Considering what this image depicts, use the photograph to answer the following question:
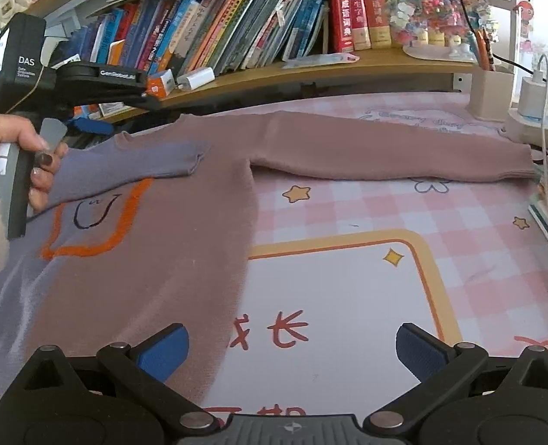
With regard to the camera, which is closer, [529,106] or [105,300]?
[105,300]

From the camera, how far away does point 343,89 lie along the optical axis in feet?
2.081

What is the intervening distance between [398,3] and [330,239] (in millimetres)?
429

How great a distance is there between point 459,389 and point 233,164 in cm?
30.7

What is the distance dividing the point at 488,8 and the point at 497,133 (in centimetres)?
26.5

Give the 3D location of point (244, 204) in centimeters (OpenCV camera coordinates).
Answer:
(-2.6, -1.6, 28.4)

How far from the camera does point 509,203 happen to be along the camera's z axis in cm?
23.5

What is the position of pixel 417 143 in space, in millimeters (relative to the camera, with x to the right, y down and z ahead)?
(151, -87, 316)

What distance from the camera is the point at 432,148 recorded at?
30.3 cm

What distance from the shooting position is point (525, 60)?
0.367 m

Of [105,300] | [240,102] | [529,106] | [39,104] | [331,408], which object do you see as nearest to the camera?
[331,408]

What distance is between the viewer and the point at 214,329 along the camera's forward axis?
0.194m

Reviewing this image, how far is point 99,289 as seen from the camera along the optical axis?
0.242 metres

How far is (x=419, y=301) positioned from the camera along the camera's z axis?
0.189 m

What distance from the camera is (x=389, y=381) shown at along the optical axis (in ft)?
0.510

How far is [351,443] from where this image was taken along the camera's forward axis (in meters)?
0.046

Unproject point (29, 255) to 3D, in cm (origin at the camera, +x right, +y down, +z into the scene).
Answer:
(-29.5, 3.2, 30.8)

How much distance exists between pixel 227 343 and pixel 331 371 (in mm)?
66

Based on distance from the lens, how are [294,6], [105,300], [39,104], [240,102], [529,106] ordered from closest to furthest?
[39,104] < [105,300] < [529,106] < [294,6] < [240,102]

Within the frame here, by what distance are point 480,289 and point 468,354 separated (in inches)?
5.44

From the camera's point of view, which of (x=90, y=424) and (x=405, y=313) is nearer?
(x=90, y=424)

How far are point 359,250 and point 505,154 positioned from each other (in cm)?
20.7

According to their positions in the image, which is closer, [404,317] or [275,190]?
[404,317]
